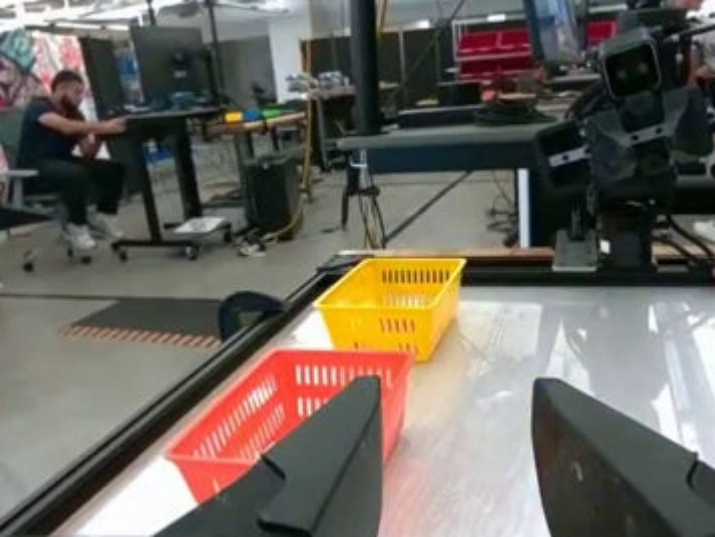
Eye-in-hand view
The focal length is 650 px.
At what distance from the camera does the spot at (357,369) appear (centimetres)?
Close to 47.2 cm.
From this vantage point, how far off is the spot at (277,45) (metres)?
Maybe 5.510 m.
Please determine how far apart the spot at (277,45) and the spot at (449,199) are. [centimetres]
Roughly 201.6 cm.
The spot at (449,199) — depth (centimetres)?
Roughly 483.7 cm.
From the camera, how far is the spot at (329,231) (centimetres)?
It's about 478.8 cm away.
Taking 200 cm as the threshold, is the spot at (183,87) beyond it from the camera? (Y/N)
Y.
